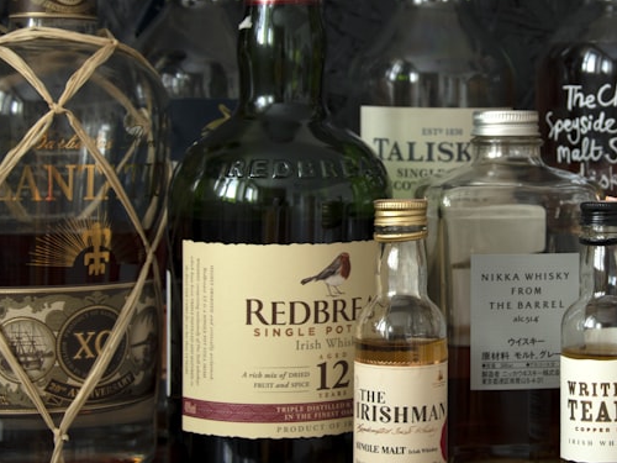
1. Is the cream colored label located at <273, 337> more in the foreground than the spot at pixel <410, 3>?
yes
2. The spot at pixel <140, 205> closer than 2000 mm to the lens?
yes
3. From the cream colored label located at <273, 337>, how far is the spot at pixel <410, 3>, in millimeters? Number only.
213
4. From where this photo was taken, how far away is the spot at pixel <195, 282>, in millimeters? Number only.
905
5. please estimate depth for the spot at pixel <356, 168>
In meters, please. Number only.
0.917
